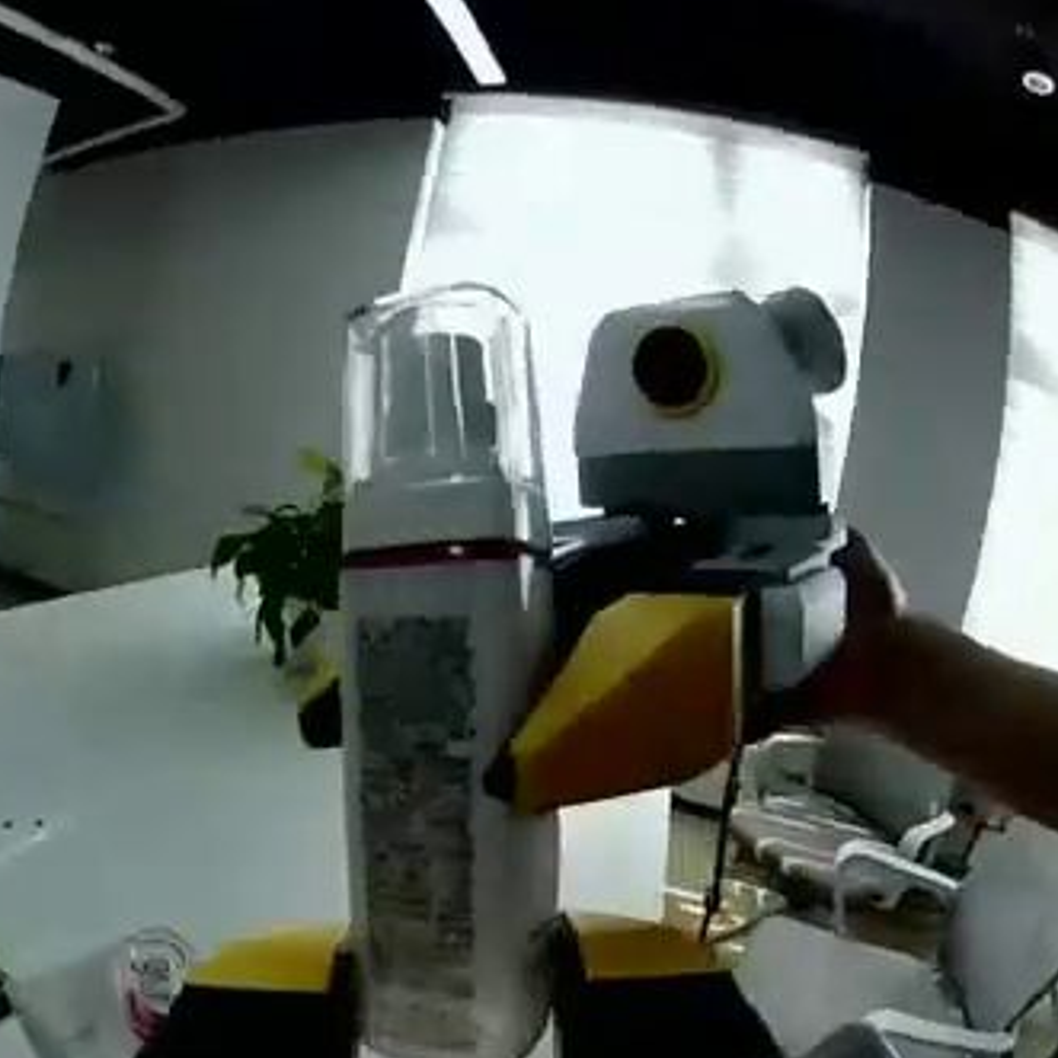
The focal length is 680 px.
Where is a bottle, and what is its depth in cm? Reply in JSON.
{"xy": [442, 529], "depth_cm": 8.8}
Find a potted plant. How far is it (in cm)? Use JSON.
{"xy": [286, 554], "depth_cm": 105.2}
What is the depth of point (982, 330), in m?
1.74
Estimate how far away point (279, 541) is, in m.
1.06
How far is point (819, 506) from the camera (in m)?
0.16
